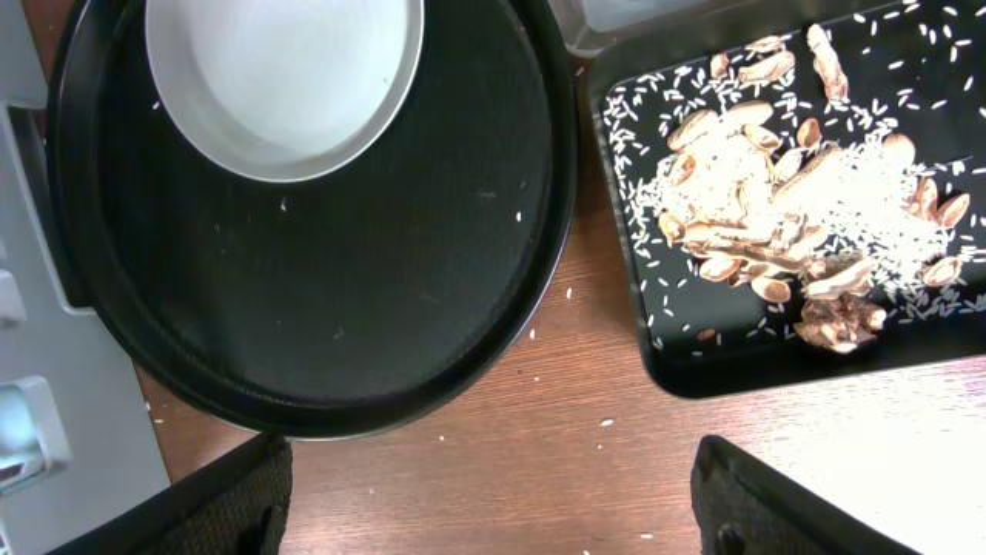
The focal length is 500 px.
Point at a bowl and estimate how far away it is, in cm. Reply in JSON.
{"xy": [282, 74], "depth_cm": 32.6}
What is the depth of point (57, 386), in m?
0.32
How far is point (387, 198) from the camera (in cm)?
32.1
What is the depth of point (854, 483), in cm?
28.4
